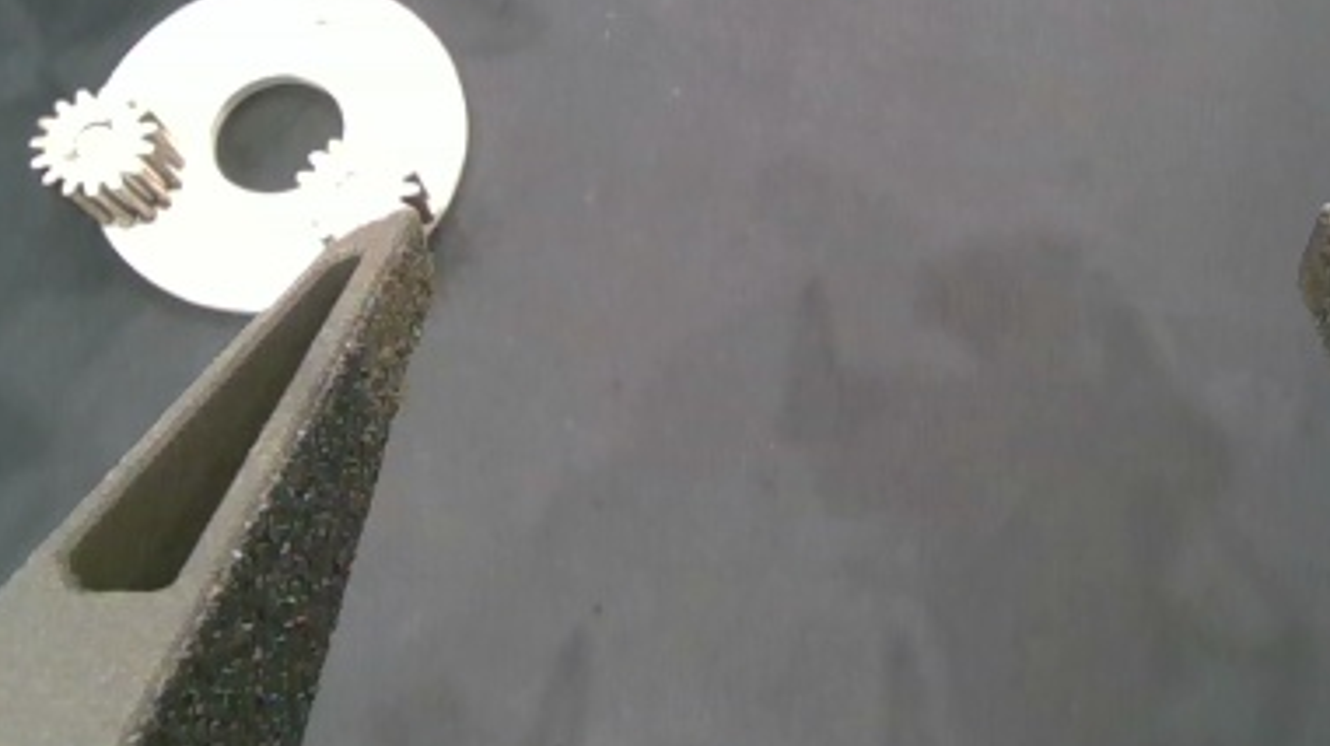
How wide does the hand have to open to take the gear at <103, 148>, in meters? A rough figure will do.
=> 0.05 m.
